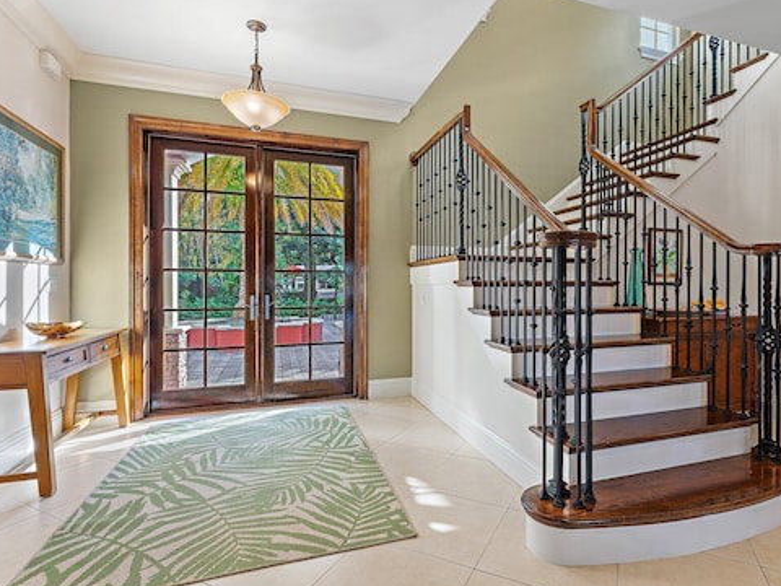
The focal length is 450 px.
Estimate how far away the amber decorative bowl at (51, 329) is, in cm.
281.4
